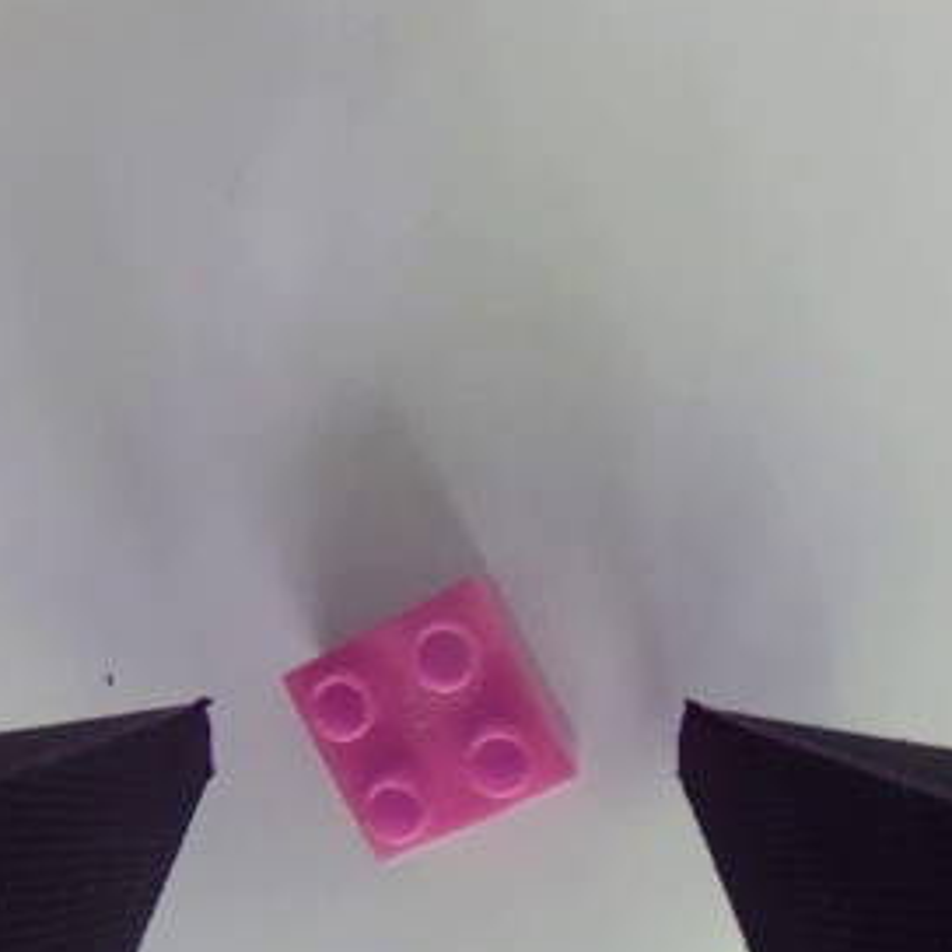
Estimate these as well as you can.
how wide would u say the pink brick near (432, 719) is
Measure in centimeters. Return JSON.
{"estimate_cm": 3.2}
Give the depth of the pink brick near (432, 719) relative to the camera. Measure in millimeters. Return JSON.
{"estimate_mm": 108}
